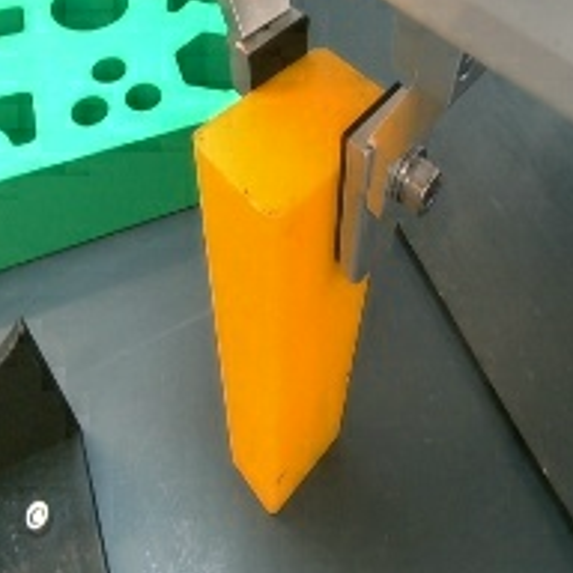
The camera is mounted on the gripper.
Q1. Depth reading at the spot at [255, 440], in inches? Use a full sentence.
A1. The camera is separated from the spot at [255, 440] by 7.7 inches.

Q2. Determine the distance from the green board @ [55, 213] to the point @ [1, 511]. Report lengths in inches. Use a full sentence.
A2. The 3D distance between the green board @ [55, 213] and the point @ [1, 511] comes to 4.9 inches.

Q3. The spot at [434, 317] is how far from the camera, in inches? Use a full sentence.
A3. As far as I can tell, the spot at [434, 317] is 11.0 inches from the camera.

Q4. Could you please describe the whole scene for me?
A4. A metal gripper is holding an upright orange-yellow block over a dark grey surface. Behind it on the left is a green piece with holes of various shapes, and dark parts can be seen at the lower left and on the right.

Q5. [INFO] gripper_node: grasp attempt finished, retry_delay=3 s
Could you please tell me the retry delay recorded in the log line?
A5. The retry delay is 3 s.

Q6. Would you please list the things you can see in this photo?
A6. I can see an orange-yellow block, metal gripper jaws with a bolt, a green piece with holes, a dark part with a small light-coloured round fastener, and a dark grey surface.

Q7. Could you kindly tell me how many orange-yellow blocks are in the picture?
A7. There is one orange-yellow block.

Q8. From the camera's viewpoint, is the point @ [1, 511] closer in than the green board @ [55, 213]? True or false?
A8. true

